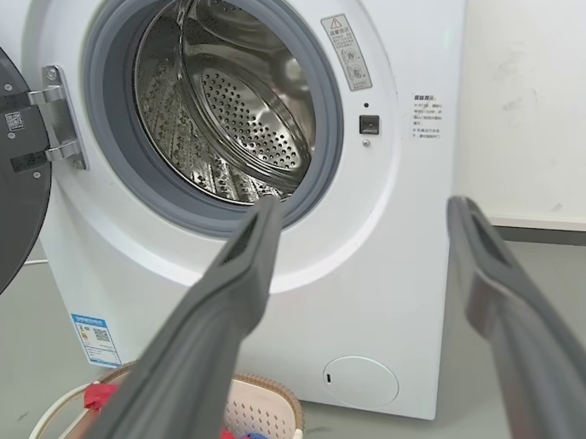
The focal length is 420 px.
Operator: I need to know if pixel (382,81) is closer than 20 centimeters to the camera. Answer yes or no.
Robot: no
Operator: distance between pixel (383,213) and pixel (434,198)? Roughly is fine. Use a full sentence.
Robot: The actual distance between pixel (383,213) and pixel (434,198) is close to 6 centimeters.
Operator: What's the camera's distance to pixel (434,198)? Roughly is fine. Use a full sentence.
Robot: The z-distance from the camera to pixel (434,198) is 45 centimeters.
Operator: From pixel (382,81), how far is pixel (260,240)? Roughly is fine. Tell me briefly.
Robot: Straight-line distance, pixel (382,81) to pixel (260,240): 38 centimeters.
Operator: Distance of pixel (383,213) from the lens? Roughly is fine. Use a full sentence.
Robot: Pixel (383,213) lies at roughly 48 centimeters from the camera.
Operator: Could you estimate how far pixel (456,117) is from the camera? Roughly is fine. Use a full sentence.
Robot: Looking through the camera, pixel (456,117) is about 41 centimeters away.
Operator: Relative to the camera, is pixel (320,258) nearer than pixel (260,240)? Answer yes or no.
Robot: no
